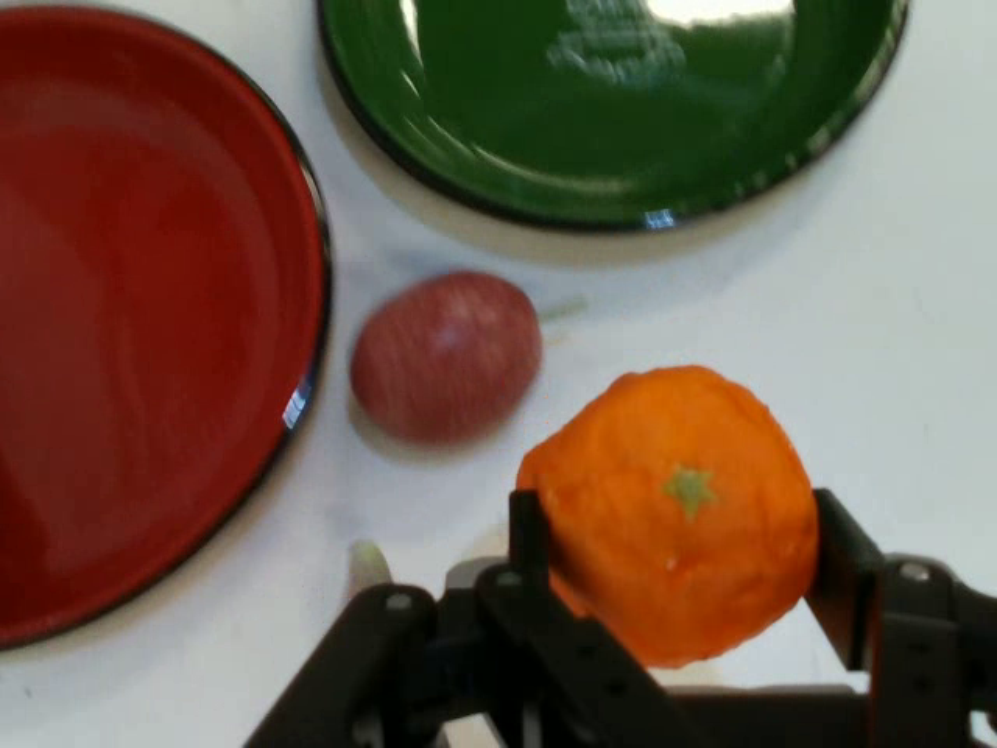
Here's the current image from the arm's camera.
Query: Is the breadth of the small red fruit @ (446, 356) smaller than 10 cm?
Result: Yes
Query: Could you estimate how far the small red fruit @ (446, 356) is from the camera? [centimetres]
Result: 31.0
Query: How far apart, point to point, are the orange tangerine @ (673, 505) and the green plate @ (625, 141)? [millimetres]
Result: 250
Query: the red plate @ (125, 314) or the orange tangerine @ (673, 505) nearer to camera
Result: orange tangerine
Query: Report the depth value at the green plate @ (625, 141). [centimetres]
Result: 37.6
